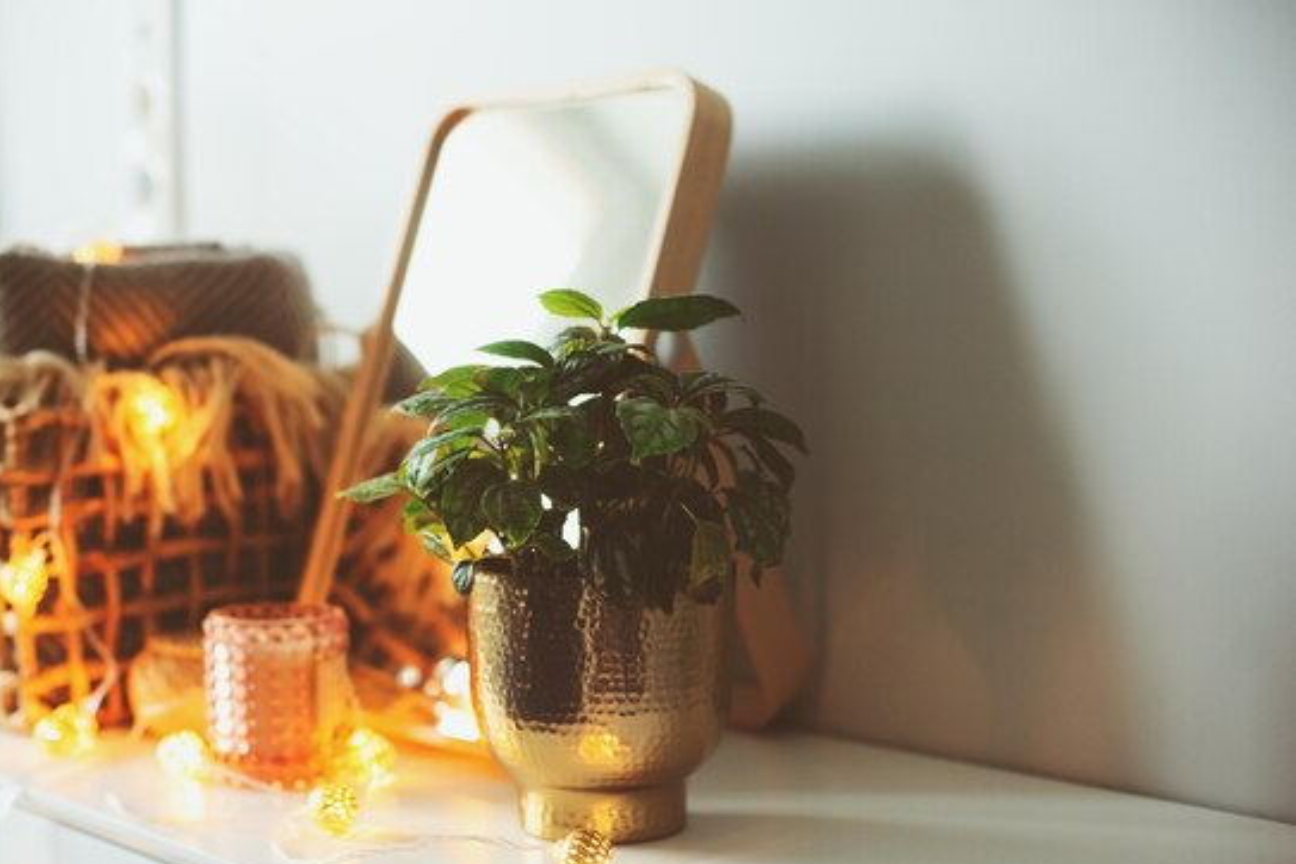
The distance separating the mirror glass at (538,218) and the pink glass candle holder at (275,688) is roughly 0.3 metres.
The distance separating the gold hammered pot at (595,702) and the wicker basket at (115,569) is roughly 0.4 metres.
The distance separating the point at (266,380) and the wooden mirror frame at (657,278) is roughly 0.3 metres.
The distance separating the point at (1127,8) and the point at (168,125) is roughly 0.9 metres.
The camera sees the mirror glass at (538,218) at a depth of 1.5 metres.
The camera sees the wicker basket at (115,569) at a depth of 1.6 metres.
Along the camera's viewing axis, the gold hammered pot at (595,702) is 1.3 metres out.
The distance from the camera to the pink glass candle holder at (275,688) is 1.5 metres.
